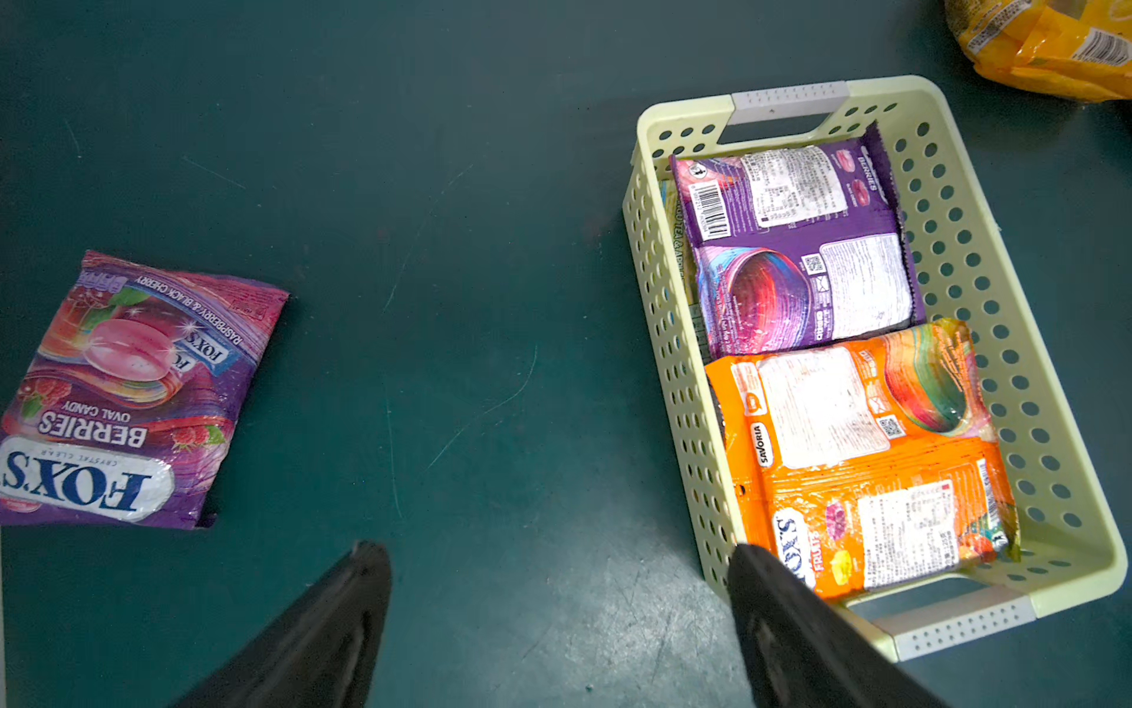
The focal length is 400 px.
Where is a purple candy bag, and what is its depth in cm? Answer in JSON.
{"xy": [796, 227], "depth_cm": 24.8}
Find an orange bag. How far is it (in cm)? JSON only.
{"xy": [874, 495], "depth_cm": 22.0}
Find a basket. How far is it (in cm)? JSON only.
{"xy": [976, 266], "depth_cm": 24.6}
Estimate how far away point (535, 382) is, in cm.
28.3
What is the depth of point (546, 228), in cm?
30.6
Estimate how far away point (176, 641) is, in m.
0.235
